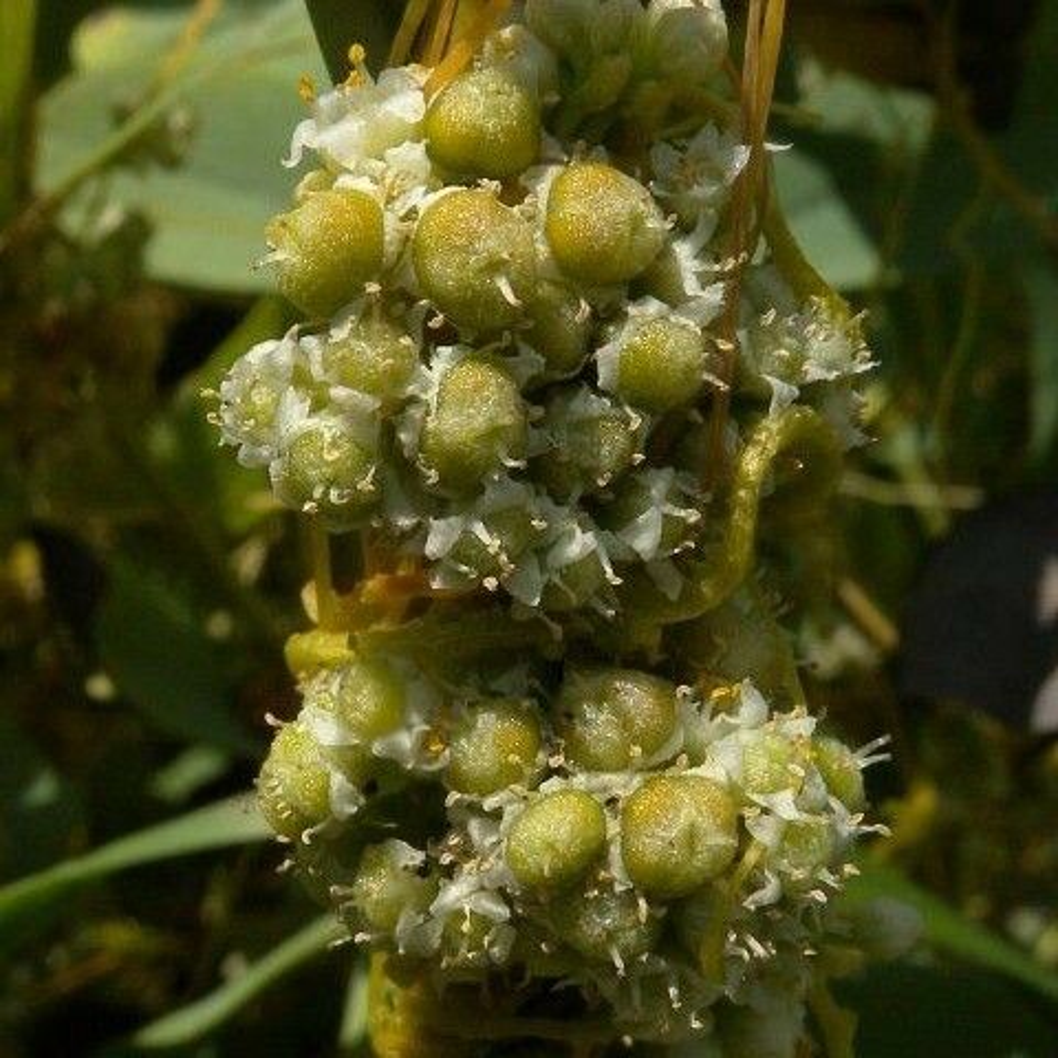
Which is nearest the camera out of the white flower at pixel (x=362, y=120) and the green leaf at pixel (x=239, y=988)?
Answer: white flower
What does the flower bud cluster at pixel (x=578, y=836) measure lengthwise? Answer in cm. Digits only.
Answer: 1.4
If I'm looking through this camera, how far away is the flower bud cluster at pixel (x=578, y=836)? Answer in cm. Digits only.
Answer: 8.5
